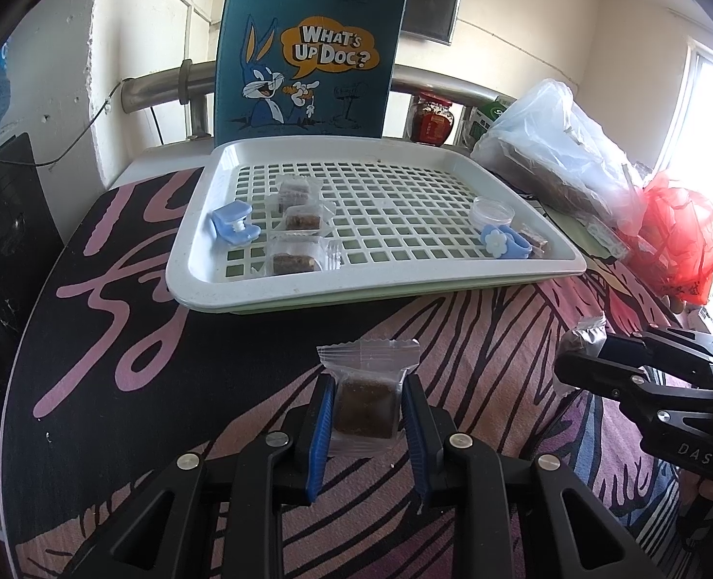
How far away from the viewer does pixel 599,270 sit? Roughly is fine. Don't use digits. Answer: twenty-seven centimetres
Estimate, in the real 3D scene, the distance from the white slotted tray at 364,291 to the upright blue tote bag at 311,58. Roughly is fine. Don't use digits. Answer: thirty-eight centimetres
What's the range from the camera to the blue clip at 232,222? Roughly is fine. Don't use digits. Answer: seventeen centimetres
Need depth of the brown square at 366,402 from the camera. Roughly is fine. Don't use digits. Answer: eleven centimetres
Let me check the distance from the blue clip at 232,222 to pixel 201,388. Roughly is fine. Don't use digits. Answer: ten centimetres
